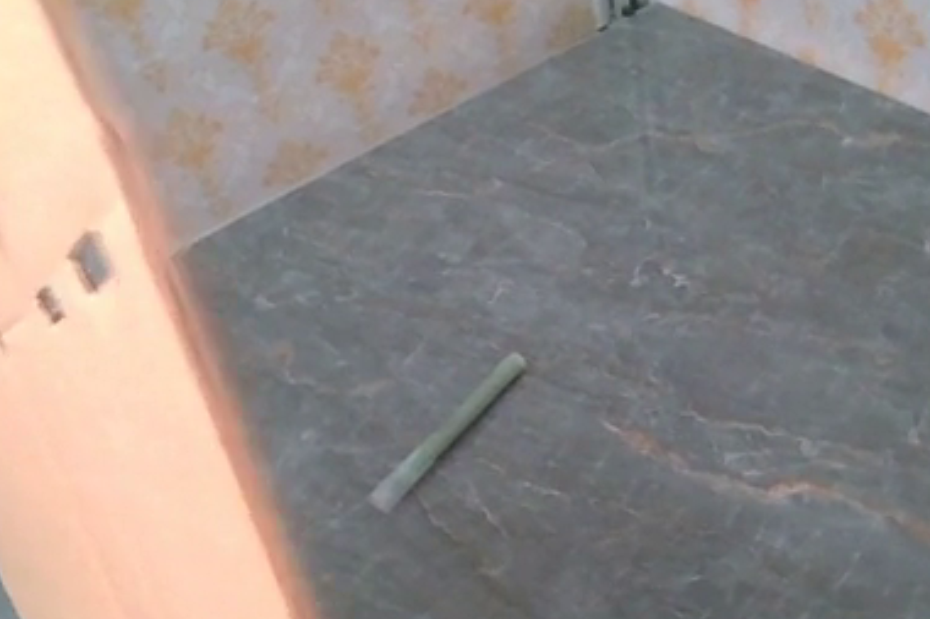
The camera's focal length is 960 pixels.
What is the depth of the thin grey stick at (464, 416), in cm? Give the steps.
Actual size ≈ 12.0 cm
Endpoints: (375, 508), (523, 357)
Size in pixels = √((523 - 375)² + (508 - 357)²) = 211 px
Distance from the camera = focal length × actual size / size in pixels = 960 × 12.0 / 211 = 54.6 cm
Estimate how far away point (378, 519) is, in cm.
49.0
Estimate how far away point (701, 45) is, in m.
0.742
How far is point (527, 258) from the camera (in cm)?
60.9
